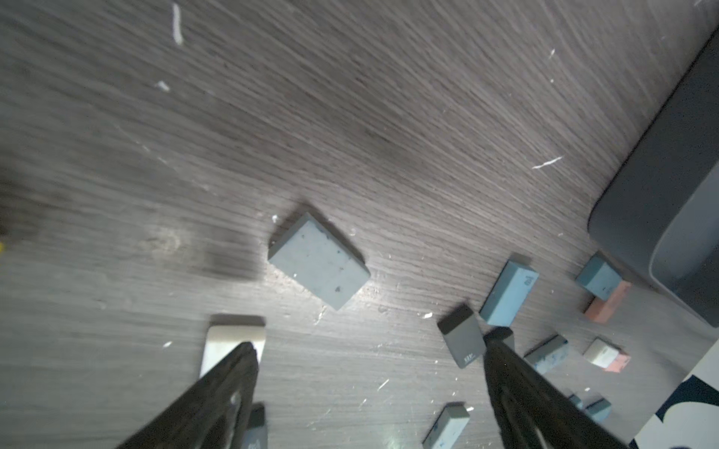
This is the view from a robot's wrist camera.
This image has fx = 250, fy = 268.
3D dist the counter at <388, 116> to the spot at pixel <319, 221> = 2 in
the counter at <388, 116> vs the spot at pixel <427, 404> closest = The counter at <388, 116>
depth gap the spot at pixel <554, 214> vs the spot at pixel <479, 43> = 2 in
depth gap the spot at pixel <387, 369> vs the spot at pixel <319, 221> = 2 in
viewer distance to the grey eraser at <319, 260> = 4 in
